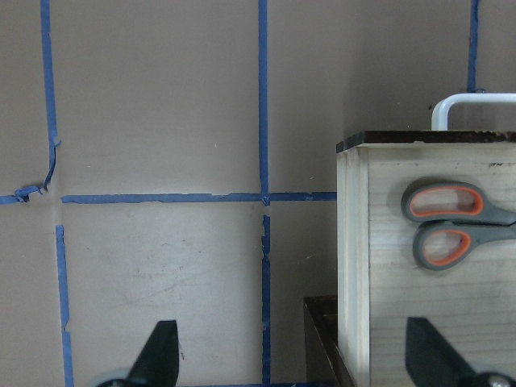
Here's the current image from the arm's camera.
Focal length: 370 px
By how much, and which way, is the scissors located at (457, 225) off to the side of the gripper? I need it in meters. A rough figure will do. 0.16 meters to the right
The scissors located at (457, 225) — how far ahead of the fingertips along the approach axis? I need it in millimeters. 171 millimeters
